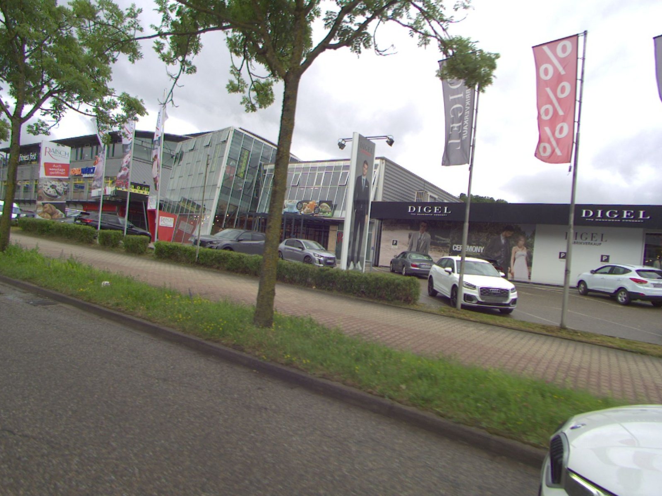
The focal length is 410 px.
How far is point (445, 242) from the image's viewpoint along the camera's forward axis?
85.7 feet

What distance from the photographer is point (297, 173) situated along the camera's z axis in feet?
117

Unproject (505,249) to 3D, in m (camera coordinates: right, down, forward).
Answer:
(10.39, 0.07, 23.89)

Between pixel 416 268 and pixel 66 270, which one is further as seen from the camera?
pixel 416 268

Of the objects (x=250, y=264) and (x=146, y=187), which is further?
(x=146, y=187)

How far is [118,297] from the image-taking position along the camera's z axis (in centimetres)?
790

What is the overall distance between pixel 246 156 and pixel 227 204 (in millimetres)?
4911

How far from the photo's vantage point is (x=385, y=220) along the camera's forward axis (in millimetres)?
28672

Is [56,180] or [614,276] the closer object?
[614,276]

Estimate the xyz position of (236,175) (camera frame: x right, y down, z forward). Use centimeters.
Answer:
(-831, -617, 3660)

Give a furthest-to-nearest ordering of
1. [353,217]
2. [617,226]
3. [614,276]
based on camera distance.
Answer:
[617,226], [614,276], [353,217]

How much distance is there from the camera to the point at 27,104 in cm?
1312

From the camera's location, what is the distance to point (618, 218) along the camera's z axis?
19540mm

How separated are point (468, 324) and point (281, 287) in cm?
591

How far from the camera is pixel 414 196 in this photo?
3608 centimetres

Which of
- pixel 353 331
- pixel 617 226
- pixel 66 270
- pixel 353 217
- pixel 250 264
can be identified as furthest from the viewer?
pixel 617 226

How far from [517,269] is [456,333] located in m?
17.2

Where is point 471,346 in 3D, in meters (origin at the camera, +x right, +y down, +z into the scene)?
(2.56, 1.73, 7.29)

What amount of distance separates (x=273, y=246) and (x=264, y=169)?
33.2 m

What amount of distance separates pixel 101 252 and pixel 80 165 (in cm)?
4390

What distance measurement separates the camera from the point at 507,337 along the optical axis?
333 inches

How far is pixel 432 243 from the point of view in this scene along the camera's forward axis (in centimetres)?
2660

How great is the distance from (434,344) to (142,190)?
41.5 metres
